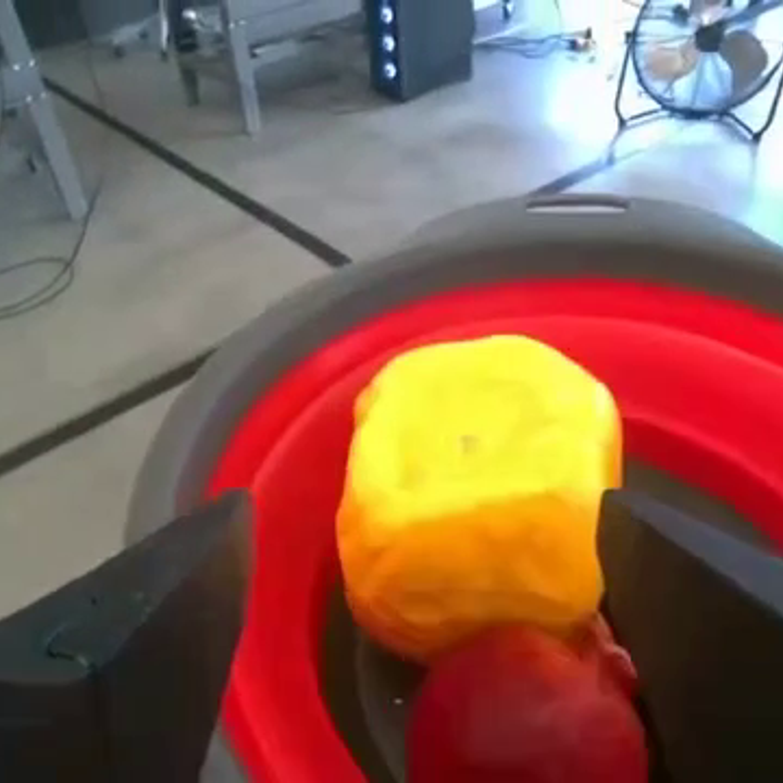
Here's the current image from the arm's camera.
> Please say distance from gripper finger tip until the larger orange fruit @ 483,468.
It measures 1.5 in.
